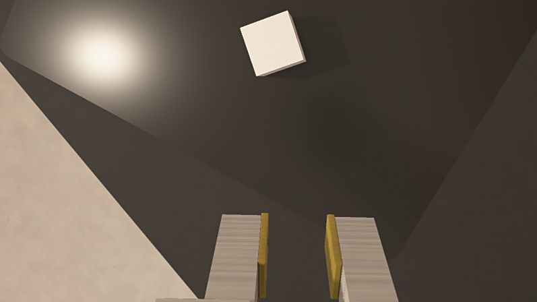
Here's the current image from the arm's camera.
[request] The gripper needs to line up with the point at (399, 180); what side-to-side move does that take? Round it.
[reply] right: 10cm
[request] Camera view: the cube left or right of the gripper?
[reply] left
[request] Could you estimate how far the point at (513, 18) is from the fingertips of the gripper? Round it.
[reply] 31cm
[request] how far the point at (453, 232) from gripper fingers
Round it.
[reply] 29cm
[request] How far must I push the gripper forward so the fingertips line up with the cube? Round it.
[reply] 22cm
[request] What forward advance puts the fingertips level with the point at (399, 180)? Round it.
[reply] 21cm
